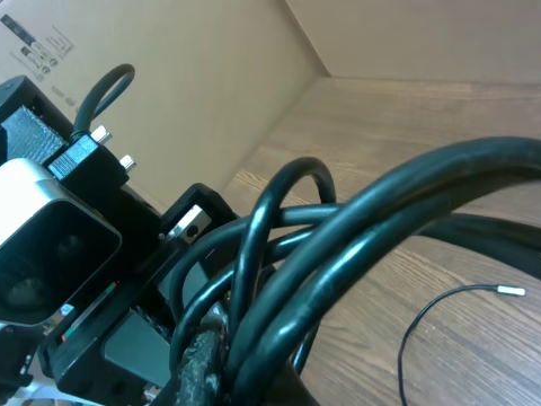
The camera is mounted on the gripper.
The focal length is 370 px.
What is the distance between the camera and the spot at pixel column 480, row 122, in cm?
Roughly 69.1 cm.
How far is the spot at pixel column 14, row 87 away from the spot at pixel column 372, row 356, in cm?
Roughly 55.1 cm.
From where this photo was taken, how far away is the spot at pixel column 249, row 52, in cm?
Roughly 101.5 cm.
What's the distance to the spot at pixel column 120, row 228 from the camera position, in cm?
Roughly 13.1 cm.
